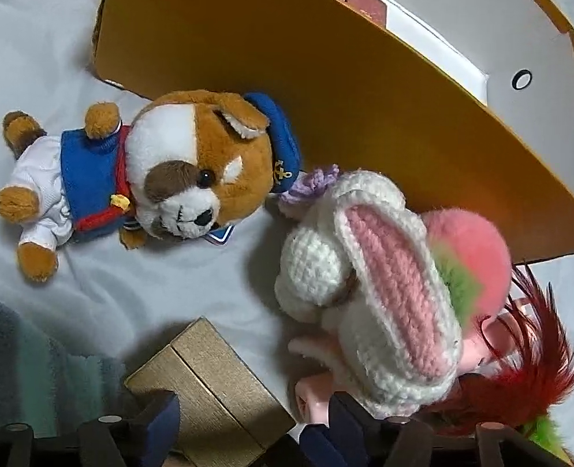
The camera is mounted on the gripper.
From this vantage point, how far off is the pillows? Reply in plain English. I don't see any pillows in this image.
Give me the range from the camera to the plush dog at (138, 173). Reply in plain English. Close to 158 millimetres.
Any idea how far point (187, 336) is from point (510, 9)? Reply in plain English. Estimated: 365 millimetres.
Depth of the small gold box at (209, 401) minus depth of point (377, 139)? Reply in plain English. Roughly -48 millimetres.
